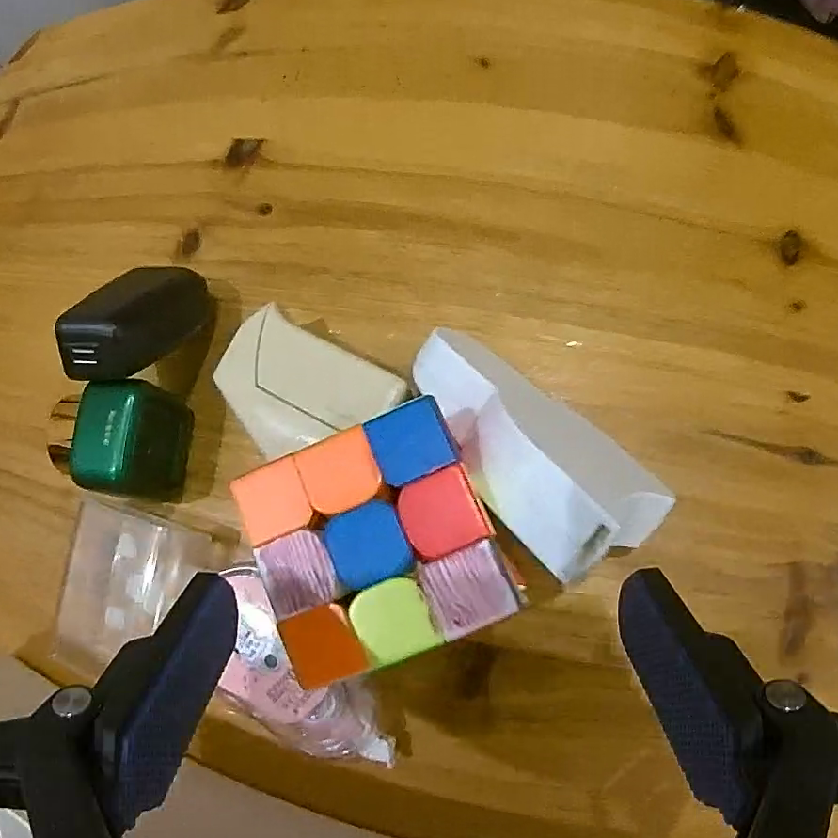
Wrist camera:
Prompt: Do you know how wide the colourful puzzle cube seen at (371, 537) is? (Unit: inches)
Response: I'd put it at 2.1 inches.

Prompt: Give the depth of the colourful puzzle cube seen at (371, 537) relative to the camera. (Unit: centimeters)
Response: Estimated at 12.9 centimeters.

